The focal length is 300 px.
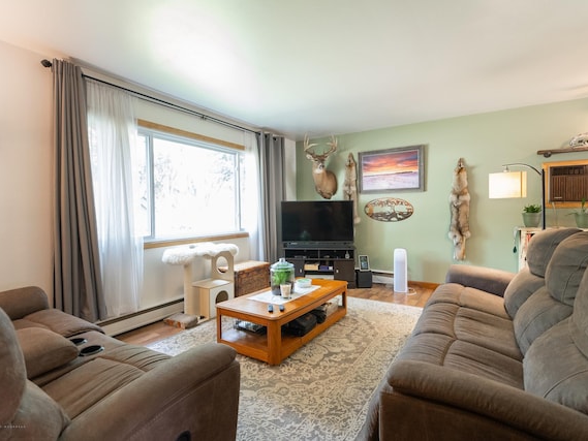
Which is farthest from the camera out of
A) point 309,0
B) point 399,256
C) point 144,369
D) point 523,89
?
point 399,256

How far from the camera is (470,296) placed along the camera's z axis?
7.28 ft

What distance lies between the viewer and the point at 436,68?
106 inches

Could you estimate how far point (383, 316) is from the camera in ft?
10.3

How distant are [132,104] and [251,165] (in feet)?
5.86

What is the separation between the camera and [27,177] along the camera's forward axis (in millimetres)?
2368

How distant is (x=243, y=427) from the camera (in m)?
1.58

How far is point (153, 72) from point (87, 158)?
3.18 feet

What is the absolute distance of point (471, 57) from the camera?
8.19 ft

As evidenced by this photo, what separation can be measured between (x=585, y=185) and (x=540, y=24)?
7.57 ft

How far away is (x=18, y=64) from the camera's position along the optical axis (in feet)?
7.58

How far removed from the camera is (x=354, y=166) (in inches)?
189

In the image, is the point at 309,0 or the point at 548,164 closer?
the point at 309,0

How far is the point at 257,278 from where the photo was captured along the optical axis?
3.90 metres

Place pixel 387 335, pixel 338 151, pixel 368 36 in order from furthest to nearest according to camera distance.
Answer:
pixel 338 151, pixel 387 335, pixel 368 36

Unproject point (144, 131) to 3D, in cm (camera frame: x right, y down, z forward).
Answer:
(-162, -96, 321)

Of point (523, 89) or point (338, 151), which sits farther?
point (338, 151)

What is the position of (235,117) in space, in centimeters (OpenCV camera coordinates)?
(-81, -141, 405)

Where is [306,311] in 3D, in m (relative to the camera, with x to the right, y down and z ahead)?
(0.10, 0.74, 2.42)

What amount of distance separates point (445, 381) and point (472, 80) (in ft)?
10.0

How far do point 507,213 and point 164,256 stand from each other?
429cm

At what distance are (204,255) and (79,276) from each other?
1.15 m

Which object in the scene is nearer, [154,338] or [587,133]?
[154,338]
